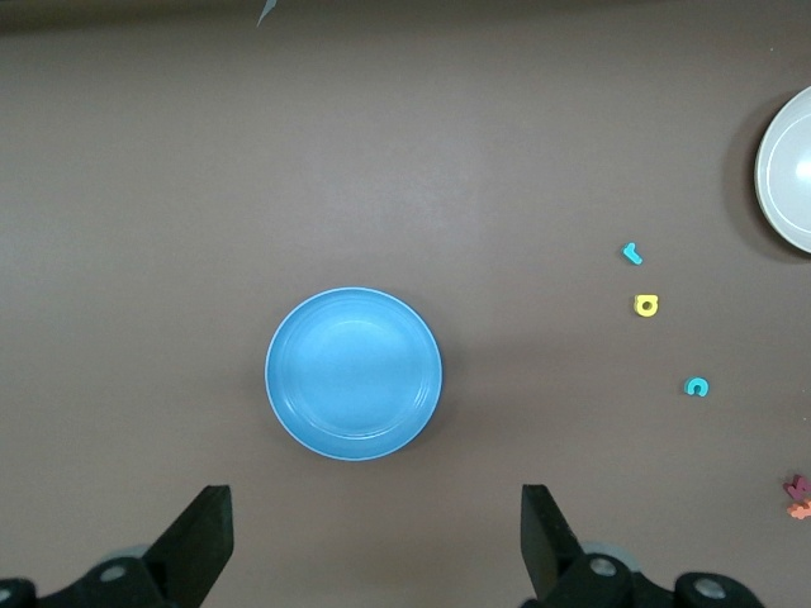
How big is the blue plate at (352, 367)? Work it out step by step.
Real span ≈ 19.8 cm
Edge pixels: (266, 374), (441, 374)
Apparent span = 441 − 266 = 175 px
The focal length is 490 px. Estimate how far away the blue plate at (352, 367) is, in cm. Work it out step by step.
Depth = focal length × real span ÷ apparent span = 490 × 19.8 ÷ 175 = 55.4 cm
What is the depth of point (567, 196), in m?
0.56
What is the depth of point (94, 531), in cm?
58.8
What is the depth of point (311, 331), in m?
0.57
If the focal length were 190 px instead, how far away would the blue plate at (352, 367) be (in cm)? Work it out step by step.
Depth = focal length × real span ÷ apparent span = 190 × 19.8 ÷ 175 = 21.5 cm
